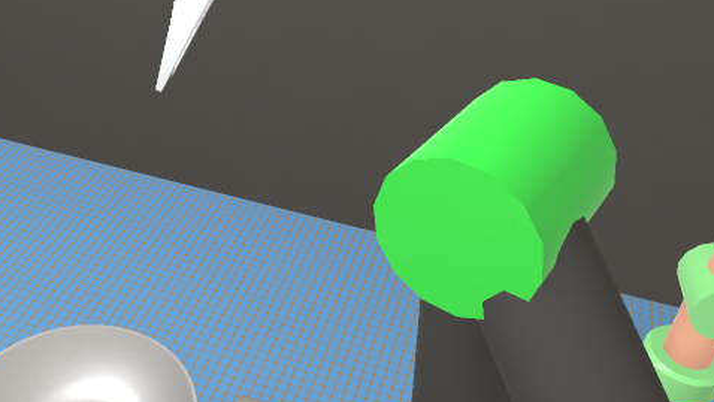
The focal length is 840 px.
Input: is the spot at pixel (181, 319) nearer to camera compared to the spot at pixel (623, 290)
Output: yes
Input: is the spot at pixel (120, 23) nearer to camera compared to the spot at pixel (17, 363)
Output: no
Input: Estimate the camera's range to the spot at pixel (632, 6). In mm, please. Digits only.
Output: 752
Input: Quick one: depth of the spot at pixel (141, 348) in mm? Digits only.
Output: 698
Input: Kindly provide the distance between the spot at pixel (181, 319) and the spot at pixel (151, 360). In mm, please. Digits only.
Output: 88
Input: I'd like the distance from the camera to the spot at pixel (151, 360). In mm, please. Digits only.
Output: 694
